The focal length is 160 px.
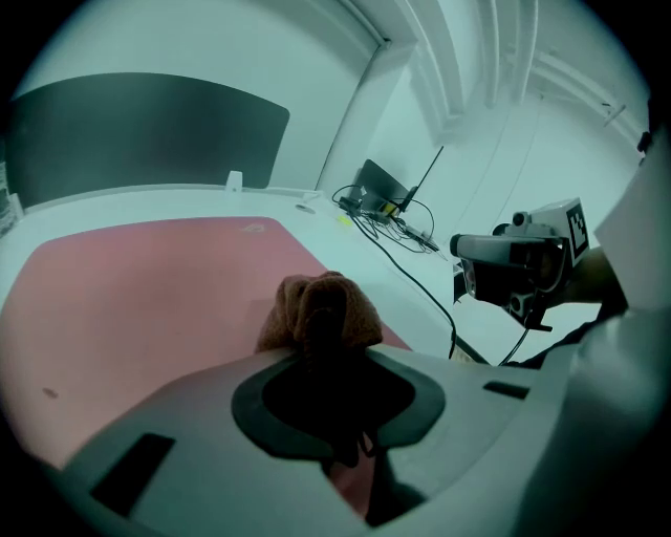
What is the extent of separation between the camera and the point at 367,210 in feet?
3.067

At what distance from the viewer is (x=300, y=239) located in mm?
293

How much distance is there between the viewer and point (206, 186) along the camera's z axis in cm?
30.3

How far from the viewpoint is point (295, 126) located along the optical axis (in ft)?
1.835

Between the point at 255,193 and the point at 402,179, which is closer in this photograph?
the point at 255,193

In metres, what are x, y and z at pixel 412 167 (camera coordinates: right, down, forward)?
(0.656, -0.853, 1.141)

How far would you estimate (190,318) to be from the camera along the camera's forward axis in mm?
103

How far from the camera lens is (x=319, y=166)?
0.790 m

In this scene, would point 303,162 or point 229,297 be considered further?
point 303,162

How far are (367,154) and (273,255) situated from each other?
0.757m

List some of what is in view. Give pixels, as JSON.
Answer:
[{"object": "bunched cloth", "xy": [321, 306]}]

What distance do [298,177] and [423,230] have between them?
1299 mm

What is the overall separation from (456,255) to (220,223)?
13.12 inches

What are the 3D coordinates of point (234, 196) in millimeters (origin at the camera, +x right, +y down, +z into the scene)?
(-250, -176, 336)

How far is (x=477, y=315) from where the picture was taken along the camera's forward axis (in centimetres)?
123.2

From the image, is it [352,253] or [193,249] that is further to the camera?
[352,253]

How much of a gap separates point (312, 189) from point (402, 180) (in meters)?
0.793

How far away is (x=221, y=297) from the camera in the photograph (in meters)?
0.133
